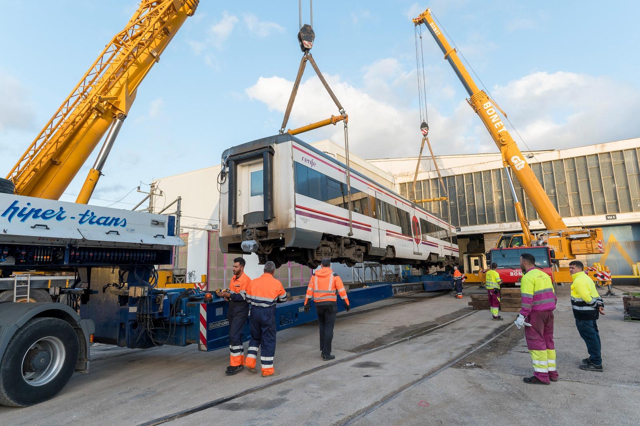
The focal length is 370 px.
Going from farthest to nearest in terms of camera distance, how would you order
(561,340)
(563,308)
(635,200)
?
(635,200) > (563,308) > (561,340)

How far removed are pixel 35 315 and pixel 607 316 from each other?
1272cm

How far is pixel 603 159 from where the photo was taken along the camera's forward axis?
25.4 meters

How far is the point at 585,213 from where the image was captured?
25797mm

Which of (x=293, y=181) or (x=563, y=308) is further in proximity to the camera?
(x=563, y=308)

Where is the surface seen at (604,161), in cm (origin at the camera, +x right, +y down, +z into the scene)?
(1930, -349, 2536)

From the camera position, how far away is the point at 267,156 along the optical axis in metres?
7.91

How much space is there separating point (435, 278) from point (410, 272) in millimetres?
6141

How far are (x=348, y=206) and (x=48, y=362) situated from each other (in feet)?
22.5

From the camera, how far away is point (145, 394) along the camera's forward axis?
15.6 ft

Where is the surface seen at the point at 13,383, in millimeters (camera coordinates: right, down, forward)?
(-3372, 1874, 4102)

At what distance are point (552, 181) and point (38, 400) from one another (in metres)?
30.4

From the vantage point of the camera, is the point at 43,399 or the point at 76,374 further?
the point at 76,374

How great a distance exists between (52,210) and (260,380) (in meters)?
3.48

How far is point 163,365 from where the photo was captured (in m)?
6.37

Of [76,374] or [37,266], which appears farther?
[76,374]

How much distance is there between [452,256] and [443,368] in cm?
1596

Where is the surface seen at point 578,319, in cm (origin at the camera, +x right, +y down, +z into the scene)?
(383, 158, 552)

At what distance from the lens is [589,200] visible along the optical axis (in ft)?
84.2

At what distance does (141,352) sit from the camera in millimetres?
7547

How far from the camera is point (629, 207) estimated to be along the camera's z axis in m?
24.6

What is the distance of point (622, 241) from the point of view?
25.3m

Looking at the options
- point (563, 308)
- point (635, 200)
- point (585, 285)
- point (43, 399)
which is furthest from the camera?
point (635, 200)
